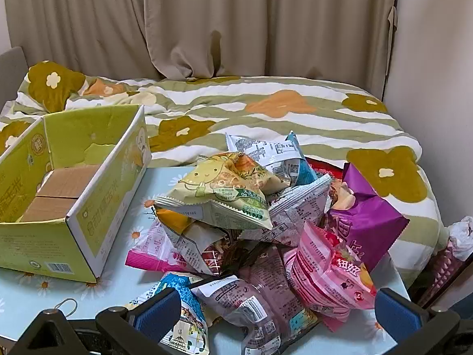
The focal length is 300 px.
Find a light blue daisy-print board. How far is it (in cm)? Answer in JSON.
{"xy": [351, 345], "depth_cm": 30.1}
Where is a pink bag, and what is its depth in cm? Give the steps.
Location: (330, 279)
Endpoints: (301, 299), (353, 252)
Apparent size = sqrt((353 - 301)**2 + (299 - 252)**2) = 70 px
Actual size ~ 6.7 cm
Distance = focal length * actual size / apparent size = 300 * 6.7 / 70 = 28.7 cm
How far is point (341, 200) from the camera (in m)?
0.328
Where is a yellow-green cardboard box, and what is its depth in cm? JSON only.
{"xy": [71, 248], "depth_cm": 29.9}
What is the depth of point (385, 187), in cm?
79.2
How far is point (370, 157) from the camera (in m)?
0.884
